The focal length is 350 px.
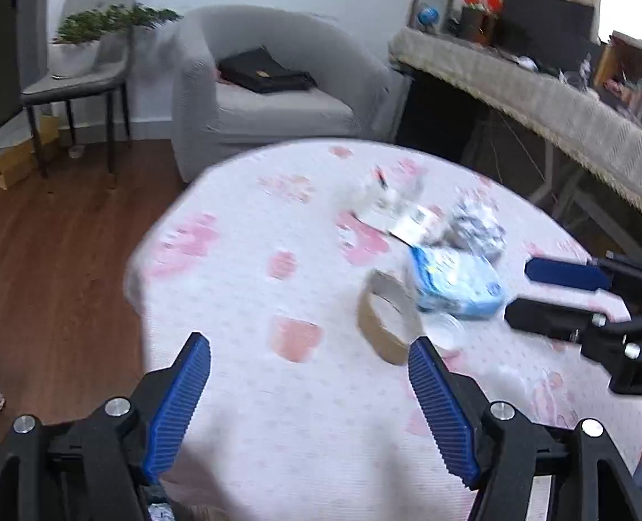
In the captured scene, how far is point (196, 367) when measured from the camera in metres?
0.101

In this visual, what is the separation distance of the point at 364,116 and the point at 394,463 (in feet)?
3.802

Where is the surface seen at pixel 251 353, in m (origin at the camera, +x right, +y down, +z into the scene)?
(-0.039, 0.052, 0.185)

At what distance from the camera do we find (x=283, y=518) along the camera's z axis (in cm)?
12.0

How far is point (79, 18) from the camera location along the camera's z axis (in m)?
0.745

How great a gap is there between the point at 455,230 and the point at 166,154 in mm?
1449

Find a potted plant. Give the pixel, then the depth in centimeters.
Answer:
(85, 47), 84.6 centimeters

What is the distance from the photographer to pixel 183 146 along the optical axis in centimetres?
99.1

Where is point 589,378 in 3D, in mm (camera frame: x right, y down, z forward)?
(219, 97, 205)

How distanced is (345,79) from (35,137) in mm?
1208

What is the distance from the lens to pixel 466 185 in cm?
42.0

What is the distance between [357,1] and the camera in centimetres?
129.5

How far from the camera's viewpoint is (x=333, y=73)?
1.173 metres

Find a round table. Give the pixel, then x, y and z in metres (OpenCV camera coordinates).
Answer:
(287, 417), at (-0.016, 0.079, 0.161)

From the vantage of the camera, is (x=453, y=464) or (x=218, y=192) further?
(x=218, y=192)

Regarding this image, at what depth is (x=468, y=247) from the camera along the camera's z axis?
0.909 feet

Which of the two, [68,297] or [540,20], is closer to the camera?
[68,297]

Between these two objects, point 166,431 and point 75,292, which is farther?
point 75,292

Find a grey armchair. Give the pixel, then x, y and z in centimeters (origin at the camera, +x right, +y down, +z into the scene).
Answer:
(282,115), at (-11.9, -45.5, 100.6)

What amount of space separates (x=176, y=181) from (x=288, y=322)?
1212mm

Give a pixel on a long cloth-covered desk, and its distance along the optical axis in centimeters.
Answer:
[561,103], 74.0 centimeters

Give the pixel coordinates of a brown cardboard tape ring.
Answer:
(386, 319)
